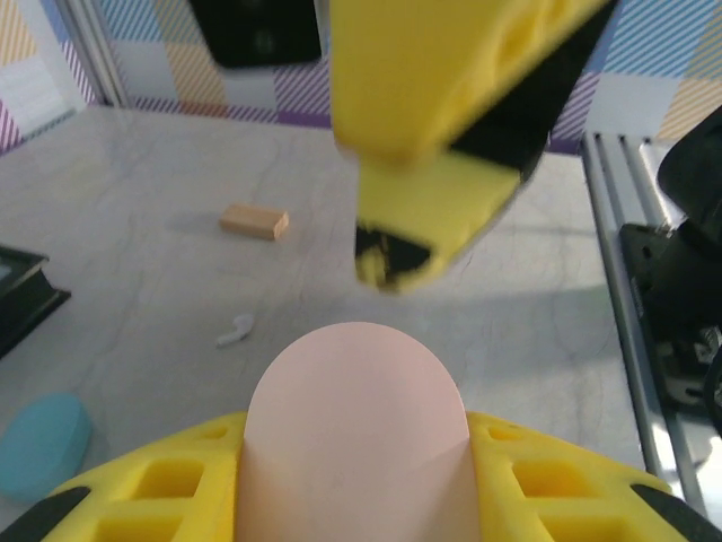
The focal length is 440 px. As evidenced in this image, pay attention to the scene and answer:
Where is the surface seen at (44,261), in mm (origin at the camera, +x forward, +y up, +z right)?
(339, 9, -240)

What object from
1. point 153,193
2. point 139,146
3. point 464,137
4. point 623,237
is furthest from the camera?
point 139,146

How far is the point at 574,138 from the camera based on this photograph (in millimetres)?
588

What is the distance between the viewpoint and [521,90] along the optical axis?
0.140 metres

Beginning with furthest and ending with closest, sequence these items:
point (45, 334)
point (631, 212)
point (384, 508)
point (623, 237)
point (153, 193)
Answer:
1. point (153, 193)
2. point (631, 212)
3. point (623, 237)
4. point (45, 334)
5. point (384, 508)

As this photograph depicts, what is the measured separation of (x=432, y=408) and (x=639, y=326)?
0.328 meters

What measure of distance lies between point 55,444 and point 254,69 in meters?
0.235

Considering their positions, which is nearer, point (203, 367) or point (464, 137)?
point (464, 137)

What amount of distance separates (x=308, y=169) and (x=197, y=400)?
30.7 centimetres

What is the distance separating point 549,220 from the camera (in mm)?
437

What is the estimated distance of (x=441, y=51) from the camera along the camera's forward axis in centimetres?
6.4

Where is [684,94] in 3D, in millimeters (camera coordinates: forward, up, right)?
(524, 213, 394)

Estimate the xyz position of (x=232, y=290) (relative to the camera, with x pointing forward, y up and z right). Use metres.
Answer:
(0.372, -0.015, -0.102)

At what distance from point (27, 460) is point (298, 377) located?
0.824 feet

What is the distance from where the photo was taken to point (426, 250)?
13.3 cm

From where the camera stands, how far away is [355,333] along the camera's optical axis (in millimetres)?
84

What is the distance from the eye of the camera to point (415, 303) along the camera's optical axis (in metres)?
0.357

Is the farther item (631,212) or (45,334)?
(631,212)

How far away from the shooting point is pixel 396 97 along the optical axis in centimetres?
6.8

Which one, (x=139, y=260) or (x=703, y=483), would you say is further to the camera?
(x=139, y=260)

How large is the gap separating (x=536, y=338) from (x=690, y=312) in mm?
110

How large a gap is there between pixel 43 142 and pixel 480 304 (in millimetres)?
599

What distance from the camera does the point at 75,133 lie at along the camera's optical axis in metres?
0.605
